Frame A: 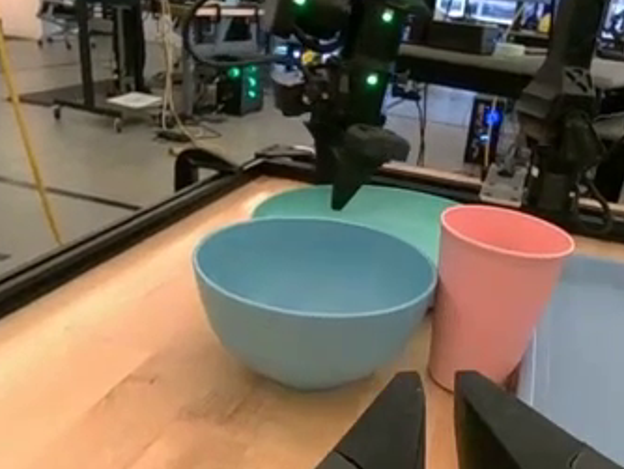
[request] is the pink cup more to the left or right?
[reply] Right
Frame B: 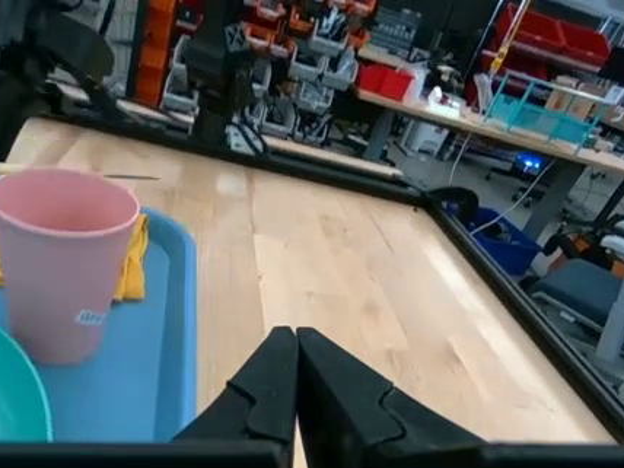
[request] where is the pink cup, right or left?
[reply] Left
